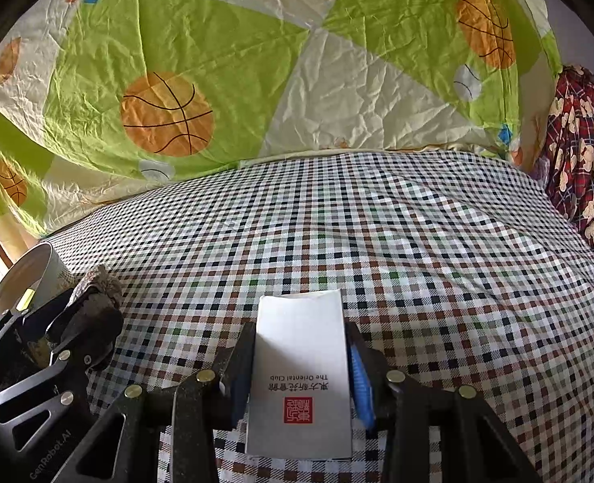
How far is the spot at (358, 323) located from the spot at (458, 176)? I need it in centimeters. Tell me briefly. 26.7 cm or so.
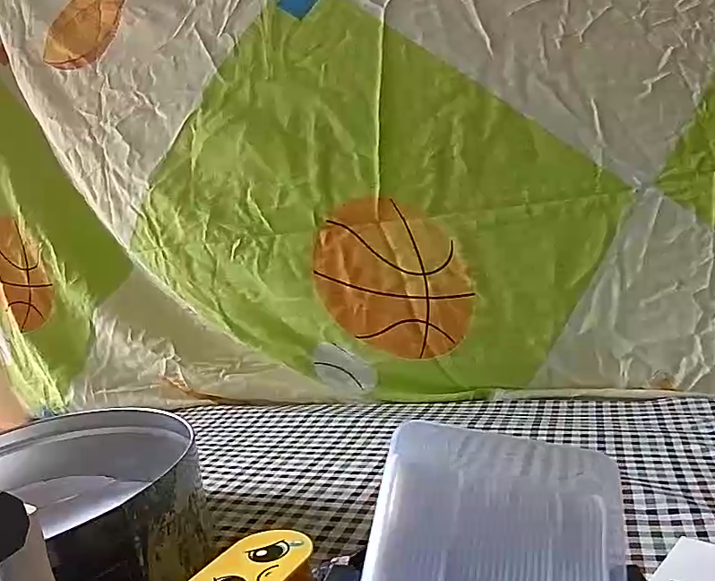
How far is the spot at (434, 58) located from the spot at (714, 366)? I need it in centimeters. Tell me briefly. 39.9 cm or so.
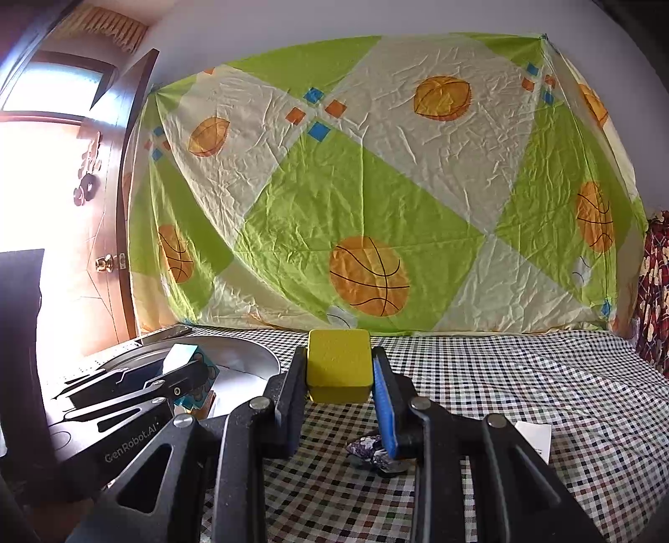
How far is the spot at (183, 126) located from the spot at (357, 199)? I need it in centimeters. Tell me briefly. 55.8 cm or so.
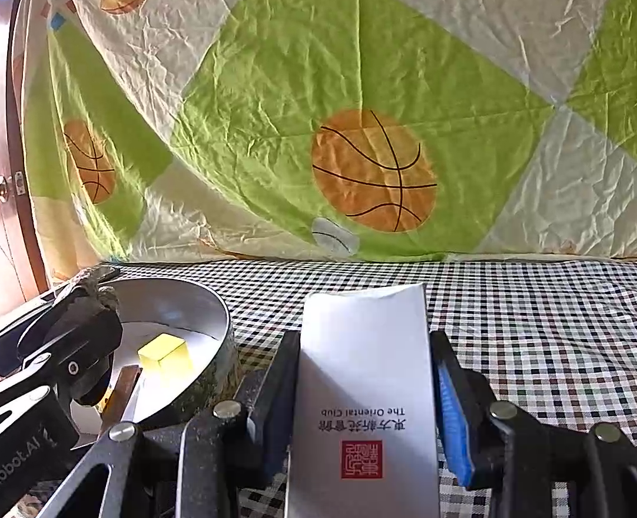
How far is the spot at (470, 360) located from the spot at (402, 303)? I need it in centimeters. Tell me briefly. 19.9 cm or so.
